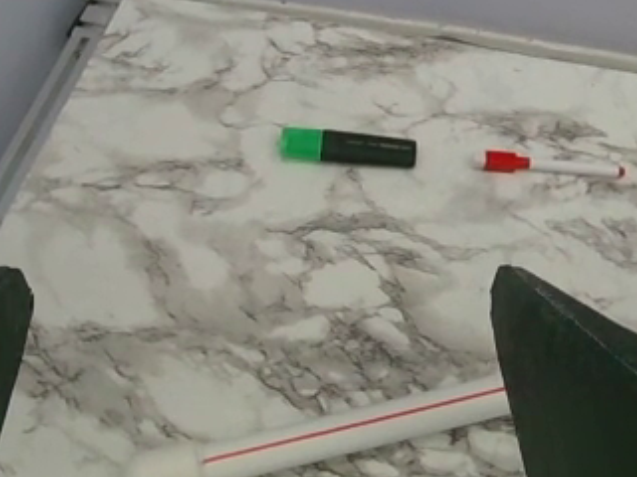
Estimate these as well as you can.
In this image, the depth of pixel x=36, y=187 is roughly 0.597 m.
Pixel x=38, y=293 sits 0.553 m from the camera.
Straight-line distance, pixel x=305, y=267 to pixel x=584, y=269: 0.197 m.
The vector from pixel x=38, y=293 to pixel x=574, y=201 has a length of 0.397 m.
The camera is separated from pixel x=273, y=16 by 0.688 m.
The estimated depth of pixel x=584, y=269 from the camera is 0.557 m.
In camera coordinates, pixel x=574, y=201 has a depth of 0.585 m.
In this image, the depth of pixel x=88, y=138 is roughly 0.621 m.
